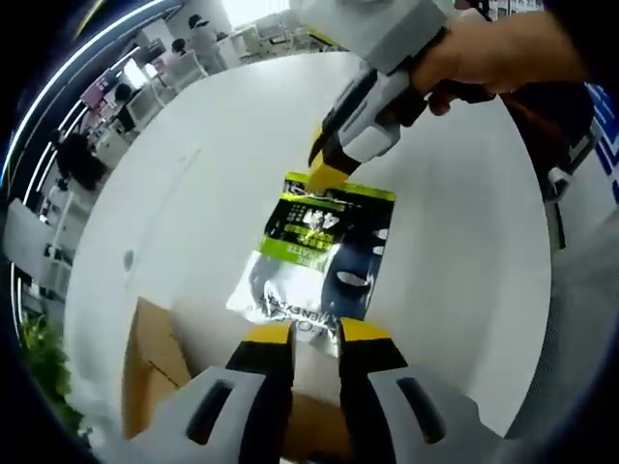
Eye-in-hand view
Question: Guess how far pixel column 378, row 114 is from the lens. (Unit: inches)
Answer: about 4.0 inches

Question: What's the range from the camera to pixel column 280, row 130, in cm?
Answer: about 28.1 centimetres

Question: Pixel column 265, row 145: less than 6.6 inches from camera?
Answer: no

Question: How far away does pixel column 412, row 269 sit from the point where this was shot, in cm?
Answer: about 16.5 centimetres

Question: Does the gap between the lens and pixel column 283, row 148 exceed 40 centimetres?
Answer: no

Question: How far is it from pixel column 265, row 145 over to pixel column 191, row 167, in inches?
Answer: about 5.6 inches

